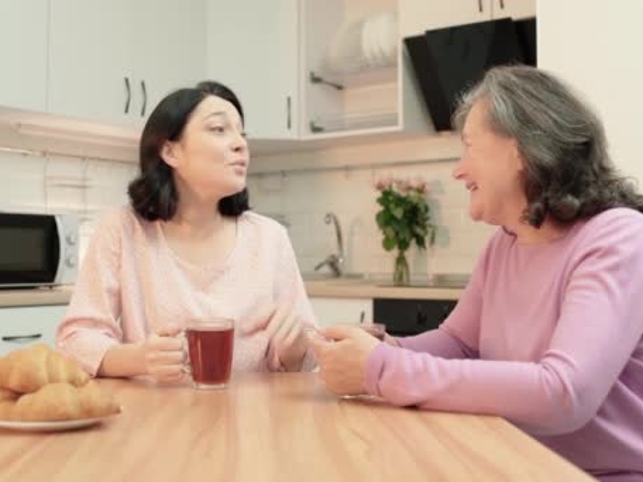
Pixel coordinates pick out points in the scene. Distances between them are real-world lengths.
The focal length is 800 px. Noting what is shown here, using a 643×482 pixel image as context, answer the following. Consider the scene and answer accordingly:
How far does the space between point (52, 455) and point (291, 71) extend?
2987 mm

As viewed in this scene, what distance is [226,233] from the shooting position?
1.80 m

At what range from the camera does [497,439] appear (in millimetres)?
932

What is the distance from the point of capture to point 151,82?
347 cm

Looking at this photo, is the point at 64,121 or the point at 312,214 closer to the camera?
the point at 64,121

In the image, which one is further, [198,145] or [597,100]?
[597,100]

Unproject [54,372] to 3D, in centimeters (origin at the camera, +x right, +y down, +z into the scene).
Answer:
(-34, 17, 101)

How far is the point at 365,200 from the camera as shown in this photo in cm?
383

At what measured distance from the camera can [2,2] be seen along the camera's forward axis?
9.51 ft

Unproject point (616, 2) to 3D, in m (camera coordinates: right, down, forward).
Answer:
(0.80, -0.65, 2.18)

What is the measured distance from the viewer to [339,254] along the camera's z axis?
3868 millimetres

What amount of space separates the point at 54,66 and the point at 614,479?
8.50 feet

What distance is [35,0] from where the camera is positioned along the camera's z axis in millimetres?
3024

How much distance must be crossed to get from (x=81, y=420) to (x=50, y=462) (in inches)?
5.6

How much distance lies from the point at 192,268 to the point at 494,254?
2.05 ft

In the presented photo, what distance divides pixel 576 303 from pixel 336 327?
34 cm

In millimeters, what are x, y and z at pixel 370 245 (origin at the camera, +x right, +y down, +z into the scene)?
(231, 23, 3813)

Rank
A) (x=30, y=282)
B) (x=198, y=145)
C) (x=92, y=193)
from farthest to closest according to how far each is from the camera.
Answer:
(x=92, y=193), (x=30, y=282), (x=198, y=145)

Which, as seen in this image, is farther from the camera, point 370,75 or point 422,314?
point 370,75

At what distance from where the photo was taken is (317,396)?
47.4 inches

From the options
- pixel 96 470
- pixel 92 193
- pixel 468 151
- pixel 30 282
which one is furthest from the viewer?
pixel 92 193

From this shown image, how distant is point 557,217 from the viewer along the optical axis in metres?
1.28

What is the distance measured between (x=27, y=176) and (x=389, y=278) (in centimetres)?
166
